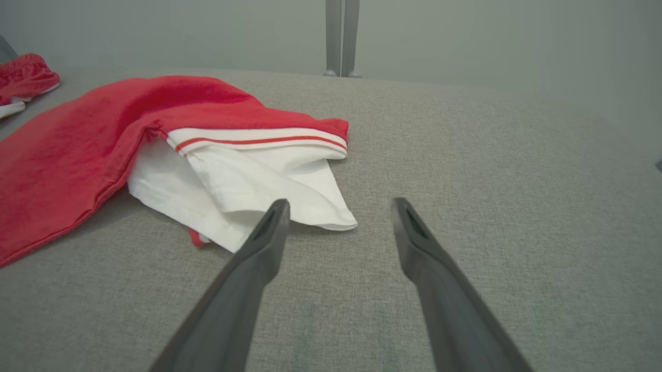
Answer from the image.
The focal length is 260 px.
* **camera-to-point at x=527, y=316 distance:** 17.6cm
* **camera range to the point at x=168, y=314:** 17.4cm
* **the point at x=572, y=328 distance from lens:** 17.2cm
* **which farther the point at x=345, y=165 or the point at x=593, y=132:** the point at x=593, y=132
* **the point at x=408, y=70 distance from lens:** 66.4cm
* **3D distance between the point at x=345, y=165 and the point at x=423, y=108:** 16.1cm
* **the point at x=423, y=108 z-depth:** 34.2cm
